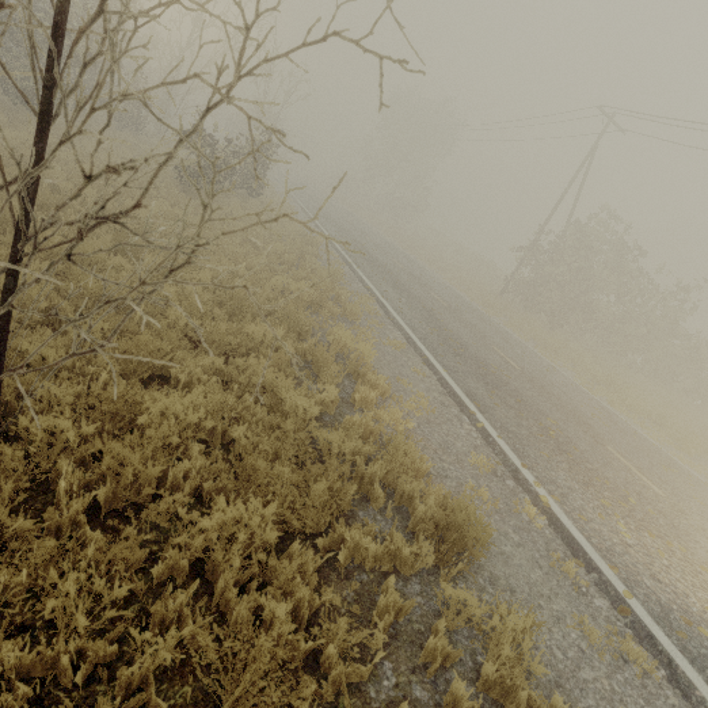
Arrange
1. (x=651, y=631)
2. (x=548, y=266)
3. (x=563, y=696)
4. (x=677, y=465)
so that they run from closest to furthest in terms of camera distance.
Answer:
(x=563, y=696), (x=651, y=631), (x=677, y=465), (x=548, y=266)

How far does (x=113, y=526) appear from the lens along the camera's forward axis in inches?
155

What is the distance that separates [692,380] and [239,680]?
84.0ft

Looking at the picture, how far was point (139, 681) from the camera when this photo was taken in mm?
2986

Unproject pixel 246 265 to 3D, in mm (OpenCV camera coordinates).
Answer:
(-2865, -2405, 11478)

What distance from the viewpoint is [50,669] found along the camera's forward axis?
9.56 ft

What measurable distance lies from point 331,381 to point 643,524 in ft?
18.6

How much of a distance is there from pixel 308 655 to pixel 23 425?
3050mm

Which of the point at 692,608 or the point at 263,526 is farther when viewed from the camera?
the point at 692,608

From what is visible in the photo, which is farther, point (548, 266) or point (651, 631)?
point (548, 266)

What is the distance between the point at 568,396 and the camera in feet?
41.5

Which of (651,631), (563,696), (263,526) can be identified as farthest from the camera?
(651,631)

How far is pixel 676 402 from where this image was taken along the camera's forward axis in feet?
65.1

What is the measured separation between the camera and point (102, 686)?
2.99 meters

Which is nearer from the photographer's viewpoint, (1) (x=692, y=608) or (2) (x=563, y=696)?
(2) (x=563, y=696)

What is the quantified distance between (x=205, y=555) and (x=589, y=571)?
4.94 meters

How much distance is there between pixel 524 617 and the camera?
12.8 feet

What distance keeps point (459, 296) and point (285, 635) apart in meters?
19.5

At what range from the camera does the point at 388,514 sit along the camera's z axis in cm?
524

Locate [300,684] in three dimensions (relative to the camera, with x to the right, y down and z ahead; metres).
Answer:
(-0.39, 2.44, 3.44)

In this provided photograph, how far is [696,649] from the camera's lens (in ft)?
17.1

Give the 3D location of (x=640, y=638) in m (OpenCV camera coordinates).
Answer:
(3.29, 3.23, 5.18)

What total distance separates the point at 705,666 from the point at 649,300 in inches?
894
